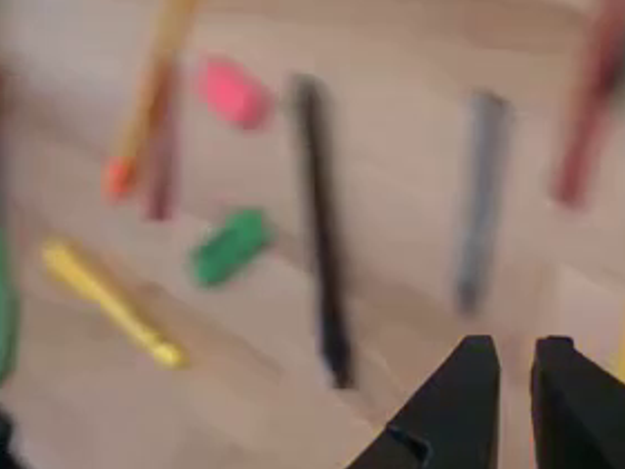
The surface at (x=514, y=309) — depth in m?
=> 0.269m
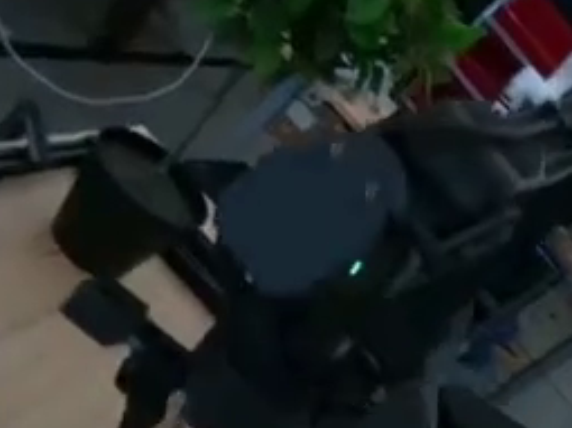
The surface at (x=93, y=373) — depth in m?
=> 0.587m
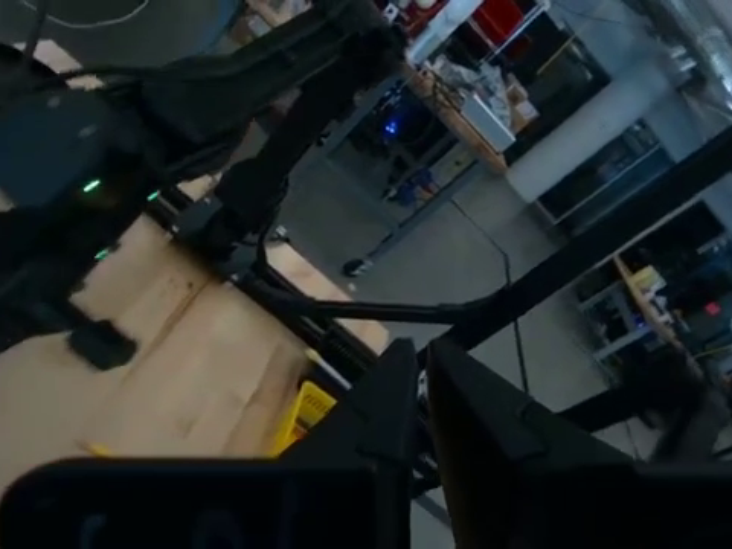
The surface at (x=98, y=302) — depth in m?
=> 0.572m
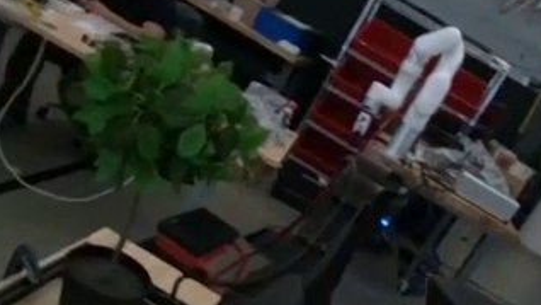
The surface at (x=312, y=65) — depth in m?
=> 4.188m
